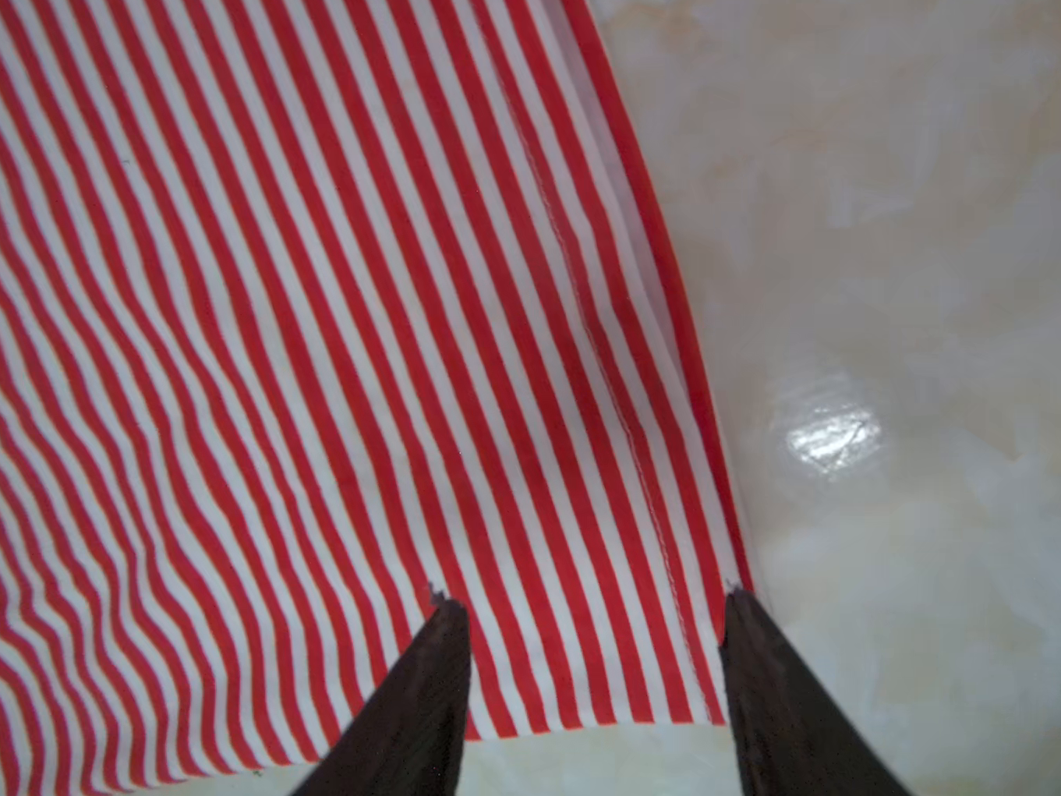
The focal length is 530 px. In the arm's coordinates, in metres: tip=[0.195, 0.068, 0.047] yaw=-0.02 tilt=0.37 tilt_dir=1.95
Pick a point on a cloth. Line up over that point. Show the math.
Cloth: pixel (284, 368)
Going straight down, the gripper lands at: (613, 517)
Error right in the image: about -0.085 m
Error up in the image: about 0.035 m
Image right, in the arm's axes = (cos(yaw), sin(yaw)) = (cos(-0.02), sin(-0.02)) = (1.000, -0.020)
Image up, in the arm's axes = (-sin(yaw), cos(yaw)) = (0.020, 1.000)
Move = error right * image right + error up * image up = -0.085 * (1.000, -0.020) + 0.035 * (0.020, 1.000) = (-0.084, 0.037) m
Target = tip + move = (0.195, 0.068) + (-0.084, 0.037) = (0.111, 0.105) m
Length of the move = sqrt((-0.084)^2 + 0.037^2) = 0.092 m
Lined up before moving (within 0.02 m)? 0.092 >= 0.02, so no
